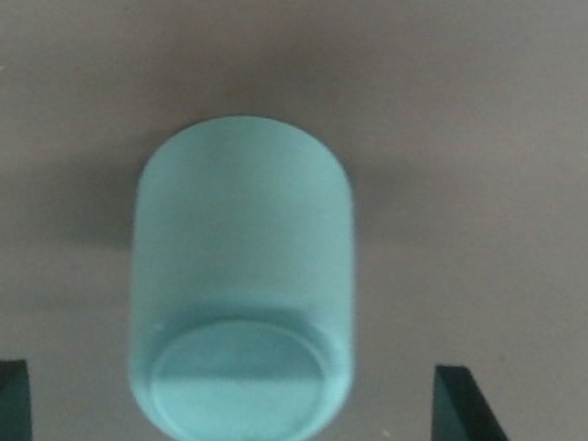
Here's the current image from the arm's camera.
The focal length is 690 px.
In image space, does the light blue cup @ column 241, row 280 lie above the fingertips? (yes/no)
yes
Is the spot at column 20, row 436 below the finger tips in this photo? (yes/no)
yes
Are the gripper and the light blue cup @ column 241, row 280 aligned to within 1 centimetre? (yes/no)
no
